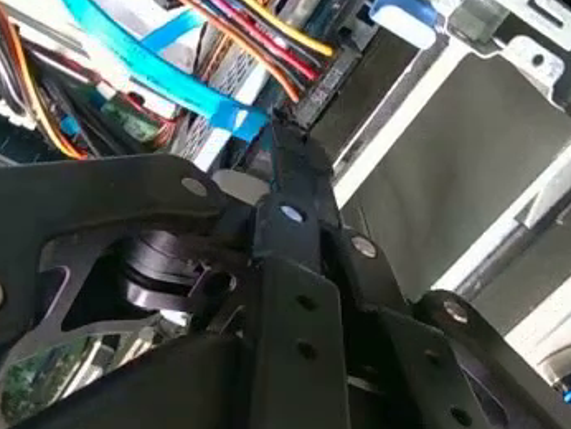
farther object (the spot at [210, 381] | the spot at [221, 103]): The spot at [221, 103]
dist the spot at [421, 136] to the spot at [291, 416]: 24.5 cm
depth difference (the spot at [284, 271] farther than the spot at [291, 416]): 2.4 cm
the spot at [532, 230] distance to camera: 18.6 cm
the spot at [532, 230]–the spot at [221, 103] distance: 9.3 cm
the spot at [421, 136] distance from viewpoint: 30.1 cm
